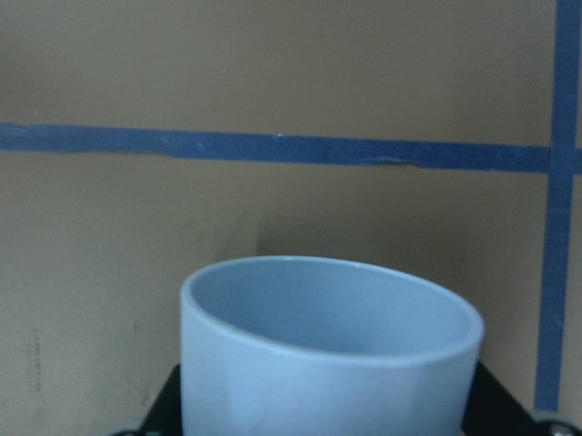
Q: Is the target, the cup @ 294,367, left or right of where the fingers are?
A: left
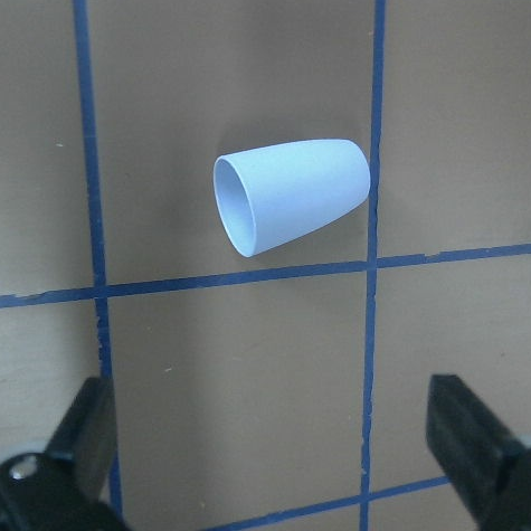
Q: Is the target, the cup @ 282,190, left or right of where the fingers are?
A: right
